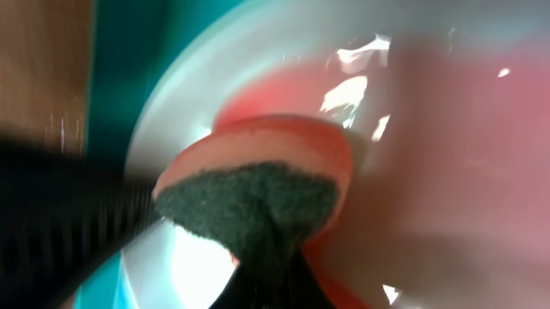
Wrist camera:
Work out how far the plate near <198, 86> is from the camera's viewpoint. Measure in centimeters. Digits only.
9.3

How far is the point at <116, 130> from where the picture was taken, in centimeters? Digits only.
12.0

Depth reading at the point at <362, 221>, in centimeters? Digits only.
9.5

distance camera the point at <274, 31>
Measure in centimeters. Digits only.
8.1

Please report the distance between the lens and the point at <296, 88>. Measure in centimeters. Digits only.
8.5

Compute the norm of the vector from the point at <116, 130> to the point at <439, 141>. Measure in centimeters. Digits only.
12.4

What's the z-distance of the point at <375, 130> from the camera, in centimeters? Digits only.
8.5

